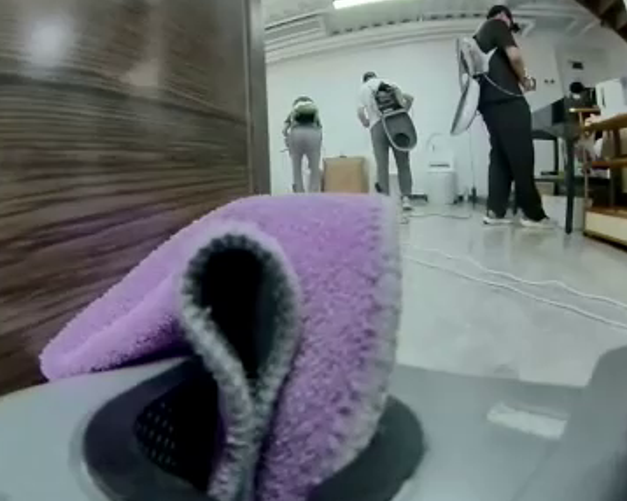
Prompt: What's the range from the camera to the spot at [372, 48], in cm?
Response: 370.6 cm

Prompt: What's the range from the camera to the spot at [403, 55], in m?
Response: 3.651 m

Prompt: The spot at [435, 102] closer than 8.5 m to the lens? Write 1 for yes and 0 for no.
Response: 1

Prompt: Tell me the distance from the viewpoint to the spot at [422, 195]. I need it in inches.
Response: 165.8 in

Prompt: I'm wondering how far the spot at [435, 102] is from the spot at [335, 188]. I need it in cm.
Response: 215.0 cm

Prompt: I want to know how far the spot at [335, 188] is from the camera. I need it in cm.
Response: 371.8 cm

